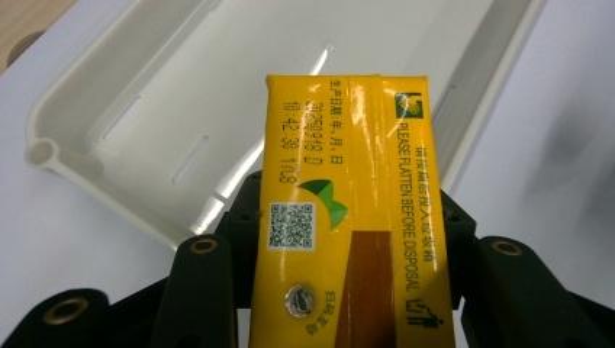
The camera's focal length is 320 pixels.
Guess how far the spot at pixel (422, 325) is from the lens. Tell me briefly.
Estimated at 70 mm.
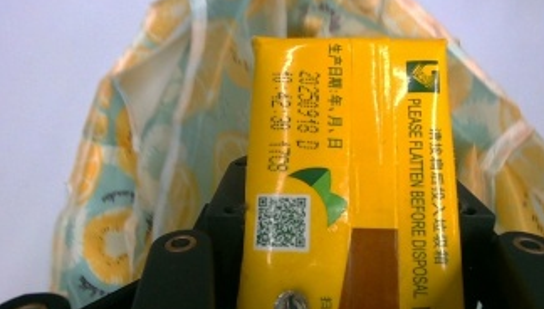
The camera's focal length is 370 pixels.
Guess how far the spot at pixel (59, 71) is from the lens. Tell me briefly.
Estimated at 255 mm.
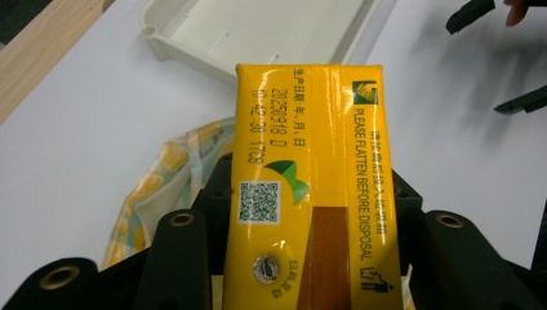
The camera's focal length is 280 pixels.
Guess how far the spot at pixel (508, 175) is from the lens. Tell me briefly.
Estimated at 258 mm.
